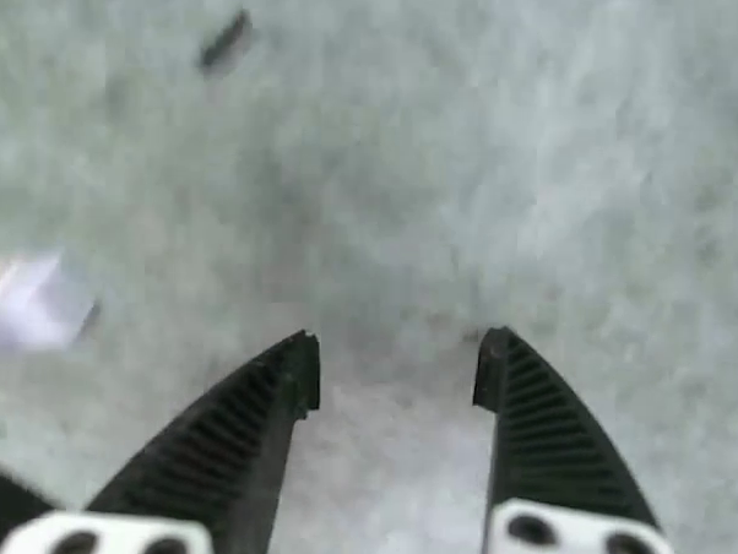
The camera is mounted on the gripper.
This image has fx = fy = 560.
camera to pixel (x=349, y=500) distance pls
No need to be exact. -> 17 cm or so.
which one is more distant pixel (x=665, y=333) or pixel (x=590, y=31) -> Pixel (x=665, y=333) is further.
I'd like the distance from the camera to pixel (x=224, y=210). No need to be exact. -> I'd estimate 11 cm.
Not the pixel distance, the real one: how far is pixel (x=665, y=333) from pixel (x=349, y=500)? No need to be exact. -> approx 10 cm
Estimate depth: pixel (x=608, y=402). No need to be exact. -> 14 cm, roughly.
